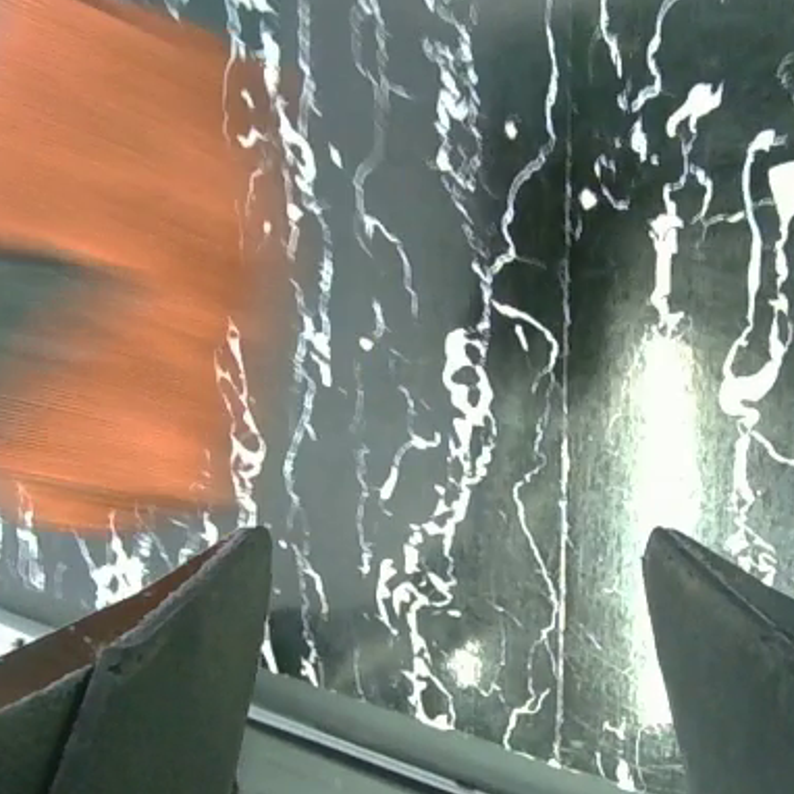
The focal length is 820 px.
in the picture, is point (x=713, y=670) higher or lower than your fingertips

lower

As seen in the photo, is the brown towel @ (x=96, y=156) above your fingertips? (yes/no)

yes

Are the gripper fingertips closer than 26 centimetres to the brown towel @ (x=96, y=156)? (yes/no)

yes

